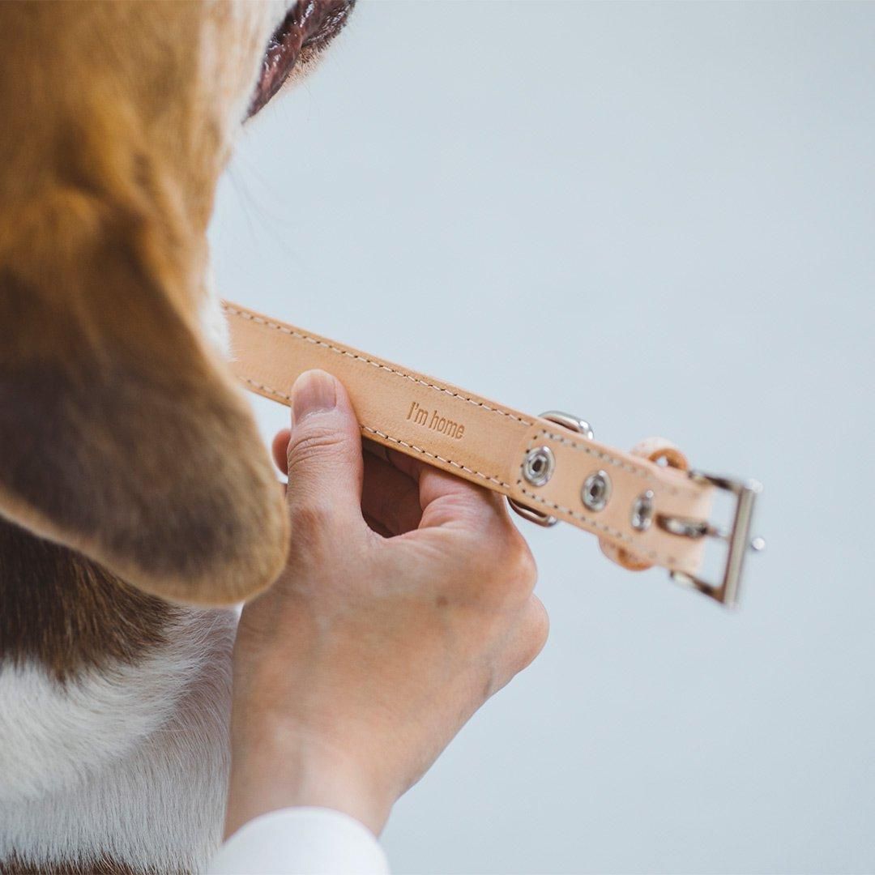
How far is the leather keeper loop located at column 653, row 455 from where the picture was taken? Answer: 18.4 in
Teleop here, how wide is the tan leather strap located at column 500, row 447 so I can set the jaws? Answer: 0.9 in
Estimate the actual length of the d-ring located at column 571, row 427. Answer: 1.4 in
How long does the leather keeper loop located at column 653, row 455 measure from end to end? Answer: 1.5 in
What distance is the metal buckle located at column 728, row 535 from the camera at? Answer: 17.4 in
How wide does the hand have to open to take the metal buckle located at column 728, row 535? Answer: 1.3 in
